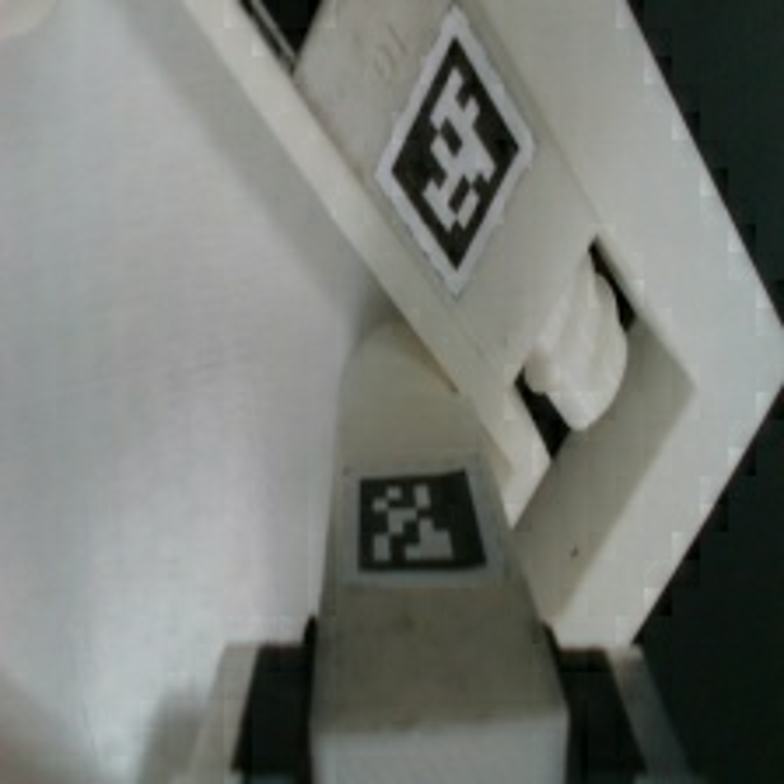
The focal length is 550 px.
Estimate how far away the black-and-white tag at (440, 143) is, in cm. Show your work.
Real size ≈ 2.7 cm
Edges: (397, 123), (517, 179)
Size in the image = sqrt((517 - 397)^2 + (179 - 123)^2) = 132 px
Distance = focal length * real size / size in the image = 550 * 2.7 / 132 = 11.2 cm
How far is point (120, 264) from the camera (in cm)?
13.9
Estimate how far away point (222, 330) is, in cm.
14.6
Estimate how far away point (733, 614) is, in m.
0.19
